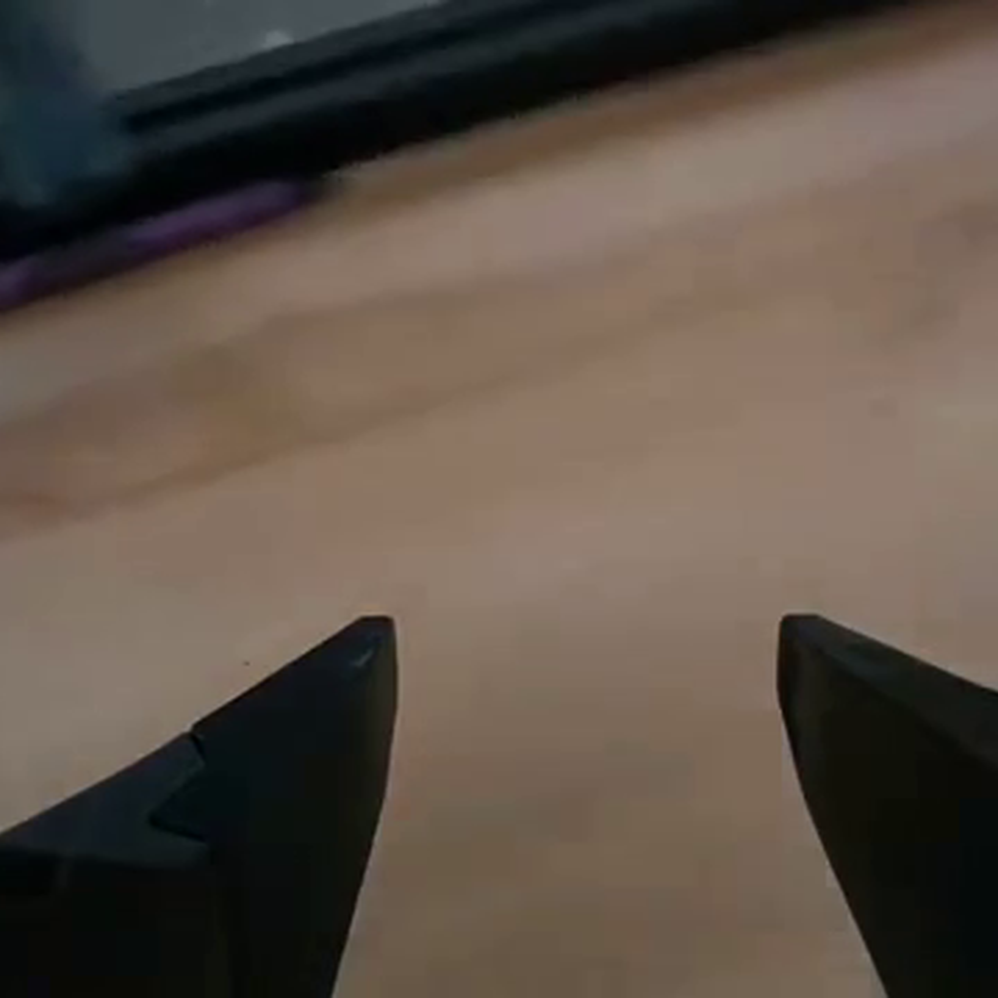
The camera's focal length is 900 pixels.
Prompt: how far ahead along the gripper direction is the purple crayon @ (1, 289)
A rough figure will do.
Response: About 10 cm.

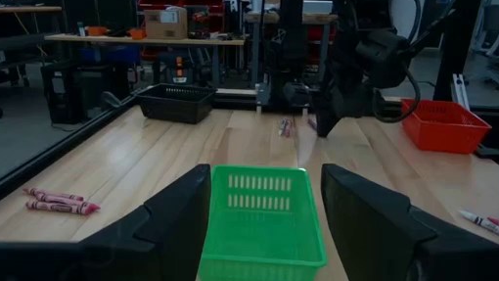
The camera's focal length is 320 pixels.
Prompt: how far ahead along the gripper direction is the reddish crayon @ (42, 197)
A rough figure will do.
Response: About 25 cm.

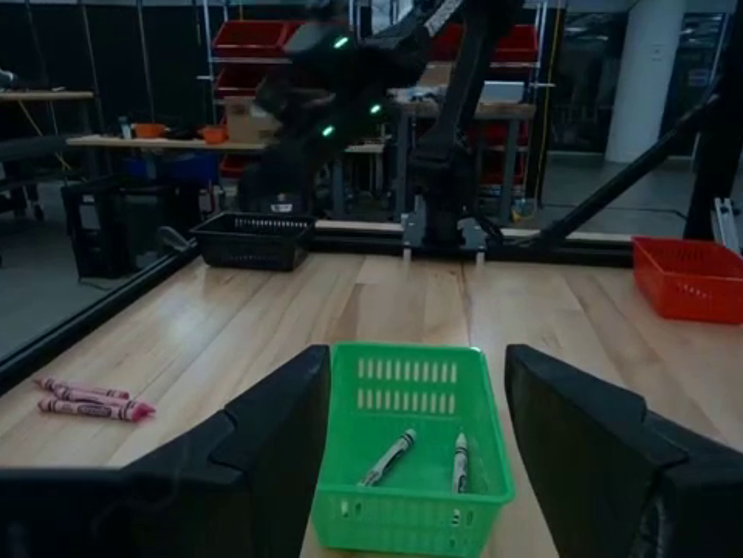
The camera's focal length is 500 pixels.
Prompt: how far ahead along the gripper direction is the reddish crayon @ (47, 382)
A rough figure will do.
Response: About 26 cm.

